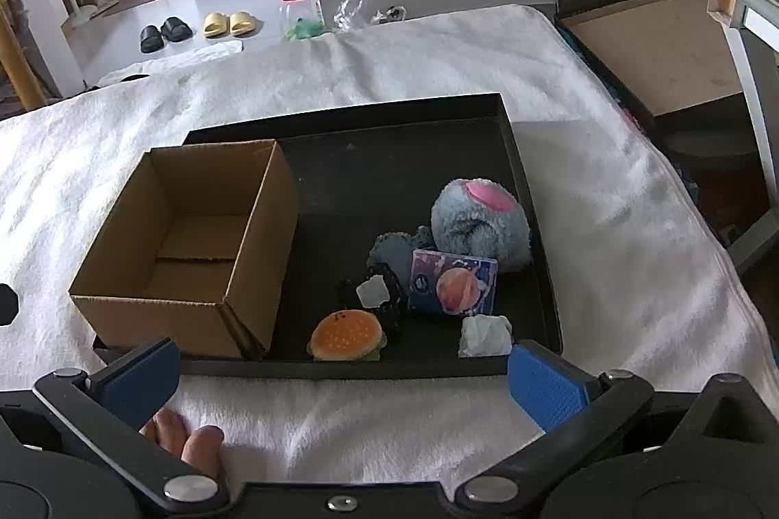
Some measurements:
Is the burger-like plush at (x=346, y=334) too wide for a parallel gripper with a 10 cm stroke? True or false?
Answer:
false
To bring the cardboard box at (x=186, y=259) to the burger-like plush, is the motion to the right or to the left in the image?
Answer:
right
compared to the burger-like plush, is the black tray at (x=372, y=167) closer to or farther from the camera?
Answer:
farther
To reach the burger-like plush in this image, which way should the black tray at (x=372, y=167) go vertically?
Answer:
down
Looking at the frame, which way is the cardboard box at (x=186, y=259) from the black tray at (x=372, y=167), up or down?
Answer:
down
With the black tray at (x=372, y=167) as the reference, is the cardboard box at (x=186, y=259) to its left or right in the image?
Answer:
left
